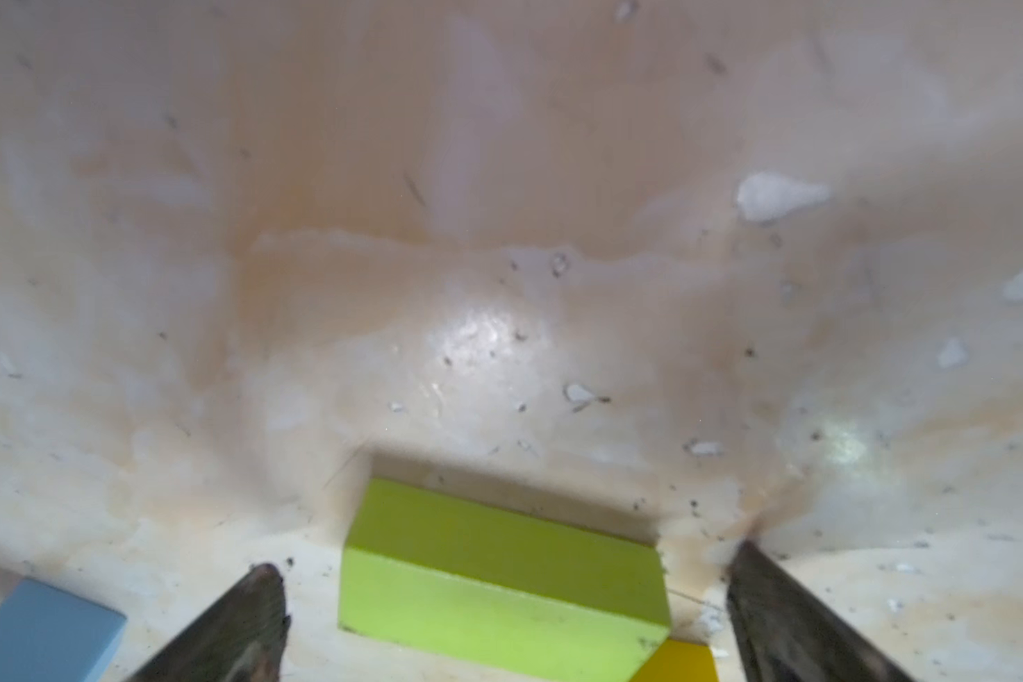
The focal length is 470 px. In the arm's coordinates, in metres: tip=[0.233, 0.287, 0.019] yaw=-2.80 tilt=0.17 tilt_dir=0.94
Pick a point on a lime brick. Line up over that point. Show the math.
Lime brick: at (500, 589)
Going straight down, the gripper lands at: (512, 587)
Error right in the image ≈ -0.002 m
Error up in the image ≈ 0.012 m
Image right, in the arm's axes = (cos(yaw), sin(yaw)) = (cos(-2.80), sin(-2.80)) = (-0.942, -0.335)
Image up, in the arm's axes = (-sin(yaw), cos(yaw)) = (0.335, -0.942)
Move = error right × image right + error up × image up = -0.002 × (-0.942, -0.335) + 0.012 × (0.335, -0.942) = (0.006, -0.011) m
Target = tip + move = (0.233, 0.287) + (0.006, -0.011) = (0.239, 0.276) m
Length of the move = √(0.006² + (-0.011)²) = 0.013 m
Lined up before the move (within 0.02 m)? 0.013 < 0.02, so yes
